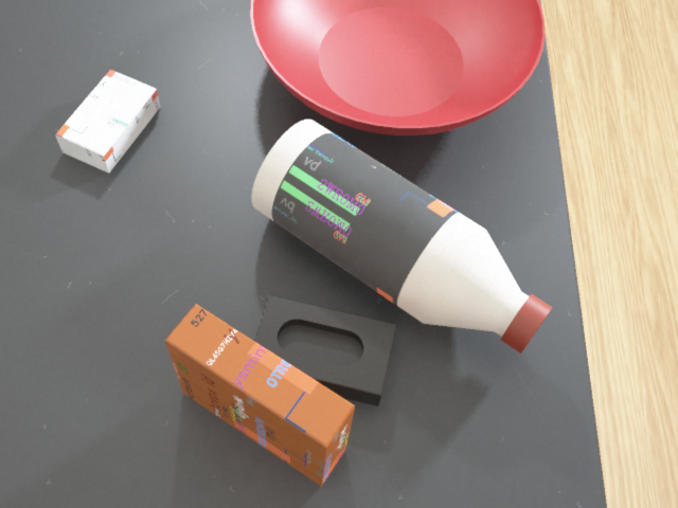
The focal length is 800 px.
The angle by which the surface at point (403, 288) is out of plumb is 20 deg.
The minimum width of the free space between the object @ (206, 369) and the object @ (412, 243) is 8 cm.
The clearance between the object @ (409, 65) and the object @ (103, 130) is 7 cm.
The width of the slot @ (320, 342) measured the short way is 2 cm.
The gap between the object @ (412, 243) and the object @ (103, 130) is 10 cm.
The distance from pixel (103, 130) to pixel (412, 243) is 21 cm.
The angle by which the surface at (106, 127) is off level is 0 deg.
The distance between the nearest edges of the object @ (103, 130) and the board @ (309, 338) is 14 cm.
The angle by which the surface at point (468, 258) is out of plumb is 62 deg.
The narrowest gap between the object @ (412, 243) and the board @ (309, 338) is 1 cm.
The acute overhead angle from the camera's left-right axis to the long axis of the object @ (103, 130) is 64 deg.
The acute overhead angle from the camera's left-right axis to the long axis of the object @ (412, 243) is 37 deg.
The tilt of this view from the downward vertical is 30 deg.
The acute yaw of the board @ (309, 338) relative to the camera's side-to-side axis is 13 deg.
